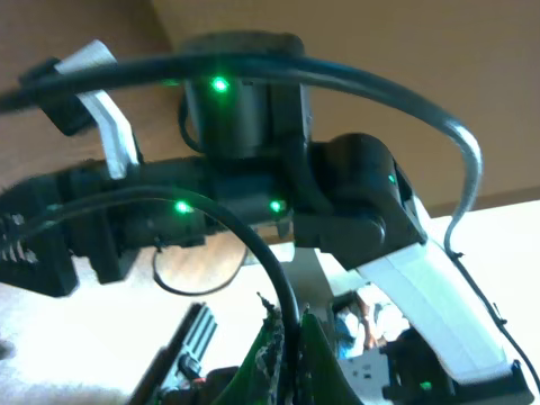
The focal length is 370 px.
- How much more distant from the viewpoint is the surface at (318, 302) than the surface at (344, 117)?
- 2182 mm
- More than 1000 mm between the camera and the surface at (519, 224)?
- yes
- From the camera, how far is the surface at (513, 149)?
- 712 mm
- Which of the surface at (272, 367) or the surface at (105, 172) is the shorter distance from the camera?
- the surface at (272, 367)
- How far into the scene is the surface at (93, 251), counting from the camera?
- 208 mm
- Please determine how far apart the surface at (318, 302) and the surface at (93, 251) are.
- 2927 mm
